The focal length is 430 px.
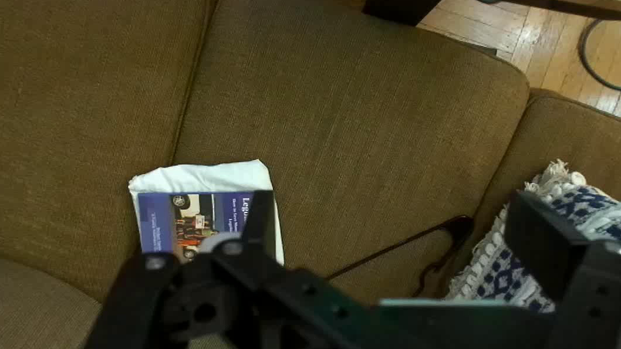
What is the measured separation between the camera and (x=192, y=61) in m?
0.720

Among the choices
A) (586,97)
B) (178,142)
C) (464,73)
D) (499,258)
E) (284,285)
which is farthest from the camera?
(586,97)

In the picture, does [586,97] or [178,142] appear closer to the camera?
[178,142]

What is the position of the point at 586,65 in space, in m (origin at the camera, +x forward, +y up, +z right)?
(1.131, 0.288, 0.724)

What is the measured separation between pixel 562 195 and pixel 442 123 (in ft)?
0.666

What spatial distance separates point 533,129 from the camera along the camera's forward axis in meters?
0.715

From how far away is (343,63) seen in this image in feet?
2.291

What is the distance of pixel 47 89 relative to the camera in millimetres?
719

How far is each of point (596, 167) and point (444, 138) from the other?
0.256 meters

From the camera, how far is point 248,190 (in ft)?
2.341

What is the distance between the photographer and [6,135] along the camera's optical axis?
73.5 cm

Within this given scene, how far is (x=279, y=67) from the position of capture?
70.3 cm

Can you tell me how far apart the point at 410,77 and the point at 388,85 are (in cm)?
3.8

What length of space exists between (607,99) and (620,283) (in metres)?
1.289

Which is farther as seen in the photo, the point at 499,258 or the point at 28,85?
the point at 28,85

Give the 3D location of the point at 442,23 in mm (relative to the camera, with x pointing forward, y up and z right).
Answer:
(1129, 399, 348)

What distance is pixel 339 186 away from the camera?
0.729 meters

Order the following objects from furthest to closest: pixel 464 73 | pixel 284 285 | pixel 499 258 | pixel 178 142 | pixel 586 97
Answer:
1. pixel 586 97
2. pixel 178 142
3. pixel 464 73
4. pixel 499 258
5. pixel 284 285

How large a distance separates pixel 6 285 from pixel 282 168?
49.4 centimetres

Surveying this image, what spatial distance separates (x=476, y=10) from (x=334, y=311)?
121.0cm

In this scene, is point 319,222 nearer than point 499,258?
No

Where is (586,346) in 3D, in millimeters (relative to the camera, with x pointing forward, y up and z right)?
(75, -29, 47)

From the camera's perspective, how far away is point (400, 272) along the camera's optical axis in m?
0.757
